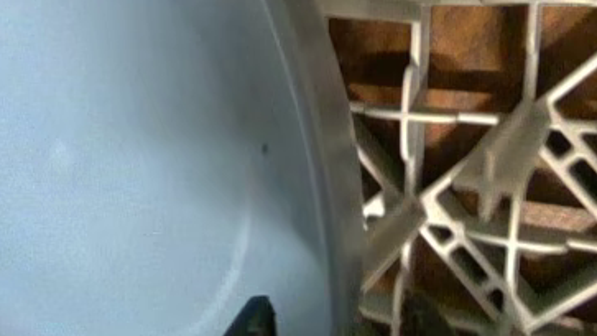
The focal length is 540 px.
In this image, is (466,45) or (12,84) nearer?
(12,84)

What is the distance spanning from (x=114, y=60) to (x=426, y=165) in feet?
0.347

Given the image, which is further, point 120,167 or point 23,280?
point 23,280

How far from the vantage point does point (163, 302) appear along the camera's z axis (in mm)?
147

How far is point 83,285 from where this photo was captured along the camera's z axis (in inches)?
6.20

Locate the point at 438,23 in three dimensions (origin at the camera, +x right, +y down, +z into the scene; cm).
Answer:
(4.7, -4.8, 17.4)

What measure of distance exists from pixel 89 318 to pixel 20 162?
0.158ft

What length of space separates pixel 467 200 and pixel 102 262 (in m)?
0.116

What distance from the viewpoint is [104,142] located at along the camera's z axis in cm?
14.3

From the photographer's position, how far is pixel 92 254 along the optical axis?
153 millimetres

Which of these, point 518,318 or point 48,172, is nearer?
point 48,172

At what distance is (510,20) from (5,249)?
169 millimetres

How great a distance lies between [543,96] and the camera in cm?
16.0

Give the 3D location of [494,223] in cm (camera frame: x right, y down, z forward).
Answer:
(6.5, 1.8, 17.4)

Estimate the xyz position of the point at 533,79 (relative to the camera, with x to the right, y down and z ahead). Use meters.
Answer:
(0.074, -0.027, 0.160)

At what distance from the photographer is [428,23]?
0.573ft

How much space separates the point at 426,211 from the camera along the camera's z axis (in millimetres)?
184

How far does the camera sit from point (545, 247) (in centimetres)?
16.3

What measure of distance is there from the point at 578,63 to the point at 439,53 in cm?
4.4

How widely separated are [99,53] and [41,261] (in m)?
0.065

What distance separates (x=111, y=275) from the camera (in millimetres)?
152
